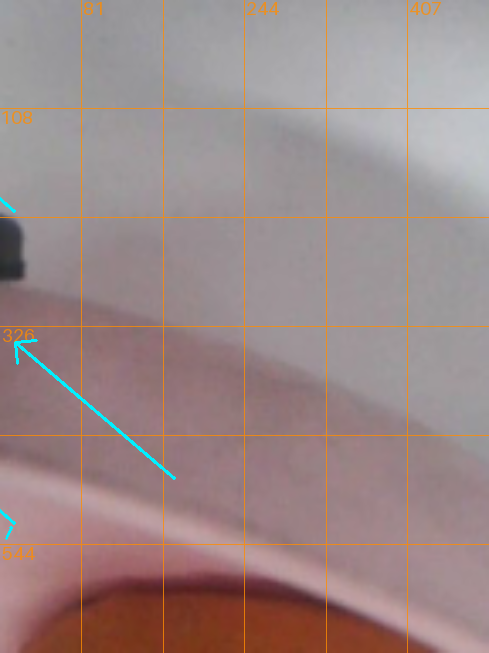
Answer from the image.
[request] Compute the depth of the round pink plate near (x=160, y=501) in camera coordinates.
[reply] 8.4 centimeters
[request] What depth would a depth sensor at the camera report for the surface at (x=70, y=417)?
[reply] 8.7 centimeters
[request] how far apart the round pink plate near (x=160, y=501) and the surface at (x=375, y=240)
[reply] 14.0 centimeters
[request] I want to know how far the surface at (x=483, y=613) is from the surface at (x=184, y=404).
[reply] 2.5 centimeters
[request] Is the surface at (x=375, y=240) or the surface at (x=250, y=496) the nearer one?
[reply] the surface at (x=250, y=496)
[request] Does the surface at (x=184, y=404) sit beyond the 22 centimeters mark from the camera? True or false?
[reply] false
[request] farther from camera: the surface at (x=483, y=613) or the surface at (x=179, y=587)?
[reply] the surface at (x=179, y=587)
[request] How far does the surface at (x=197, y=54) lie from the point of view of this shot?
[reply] 20.1 centimeters
